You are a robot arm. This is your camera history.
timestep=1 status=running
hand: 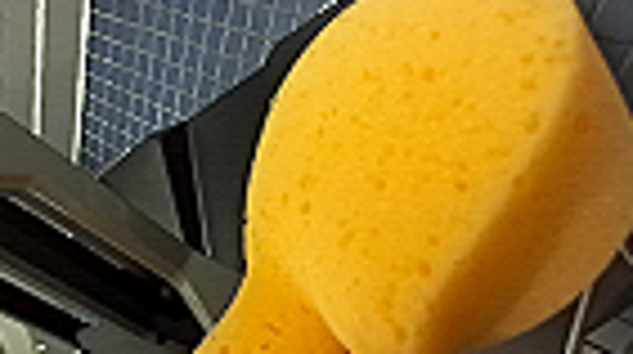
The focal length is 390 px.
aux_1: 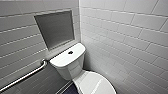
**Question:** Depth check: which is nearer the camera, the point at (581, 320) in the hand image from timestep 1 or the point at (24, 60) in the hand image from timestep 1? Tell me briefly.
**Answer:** Looks like the point at (581, 320) in the hand image from timestep 1.

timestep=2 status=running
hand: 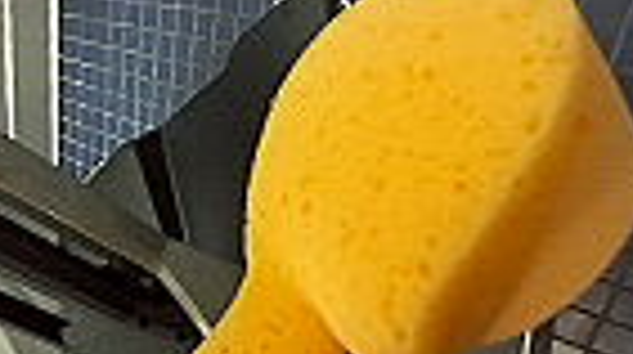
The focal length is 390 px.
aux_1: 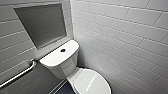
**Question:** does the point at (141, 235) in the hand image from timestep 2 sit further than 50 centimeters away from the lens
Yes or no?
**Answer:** no

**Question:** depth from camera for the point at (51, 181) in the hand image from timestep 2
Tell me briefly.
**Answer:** It's 27.3 centimeters away.

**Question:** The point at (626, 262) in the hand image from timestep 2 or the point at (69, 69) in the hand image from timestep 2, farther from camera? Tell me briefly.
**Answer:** Farther: the point at (69, 69) in the hand image from timestep 2

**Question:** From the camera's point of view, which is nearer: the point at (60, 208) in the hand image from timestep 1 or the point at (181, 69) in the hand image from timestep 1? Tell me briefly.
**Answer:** Closer: the point at (60, 208) in the hand image from timestep 1

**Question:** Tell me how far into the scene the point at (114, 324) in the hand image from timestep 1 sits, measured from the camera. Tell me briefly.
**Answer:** 25.7 centimeters, roughly.

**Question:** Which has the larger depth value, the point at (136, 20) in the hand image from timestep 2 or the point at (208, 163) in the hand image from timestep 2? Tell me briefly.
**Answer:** My answer is the point at (136, 20) in the hand image from timestep 2.

